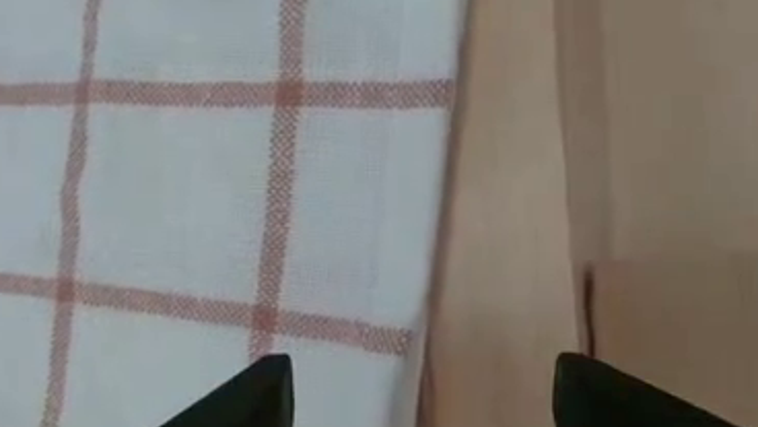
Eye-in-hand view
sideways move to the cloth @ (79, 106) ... Left: 10.1 centimetres
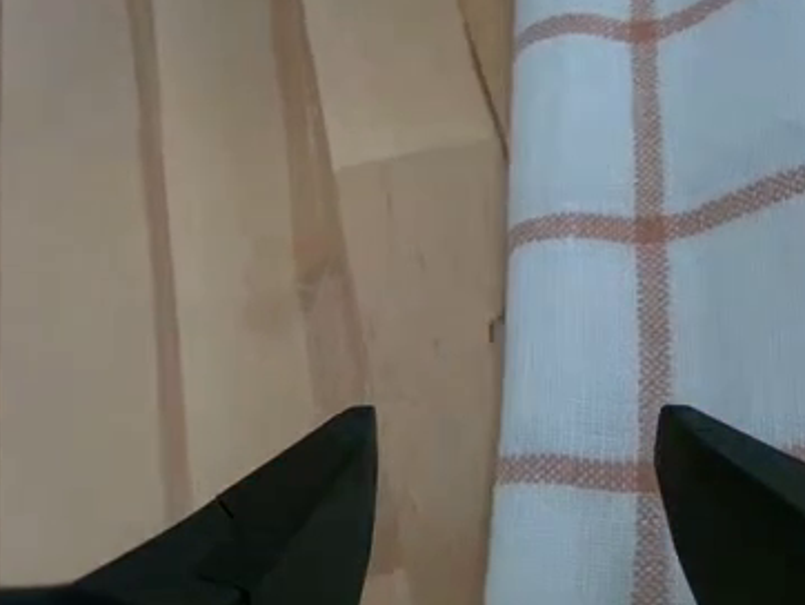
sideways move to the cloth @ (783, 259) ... Right: 6.3 centimetres
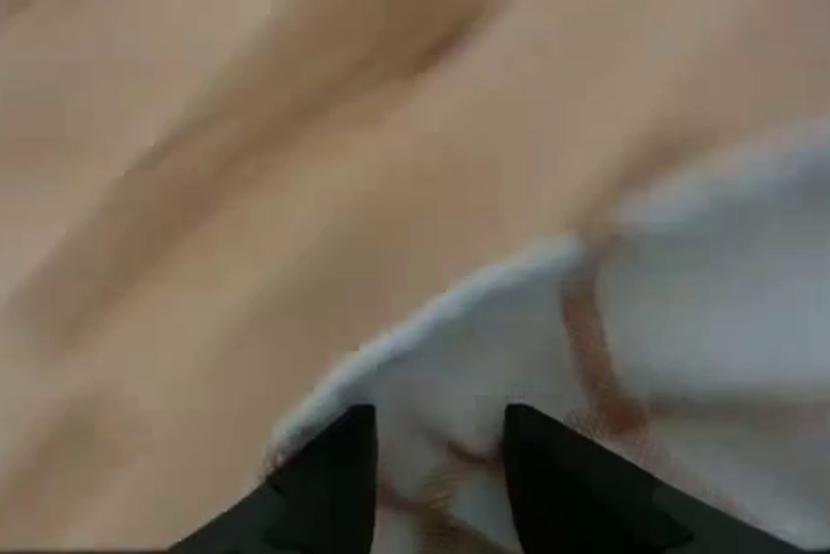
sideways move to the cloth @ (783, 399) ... Right: 6.5 centimetres
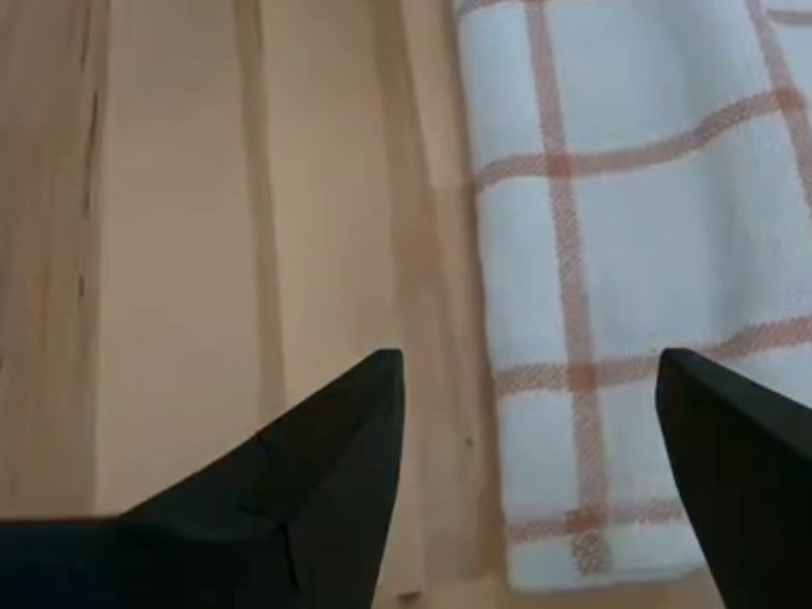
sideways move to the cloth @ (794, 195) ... Right: 7.3 centimetres
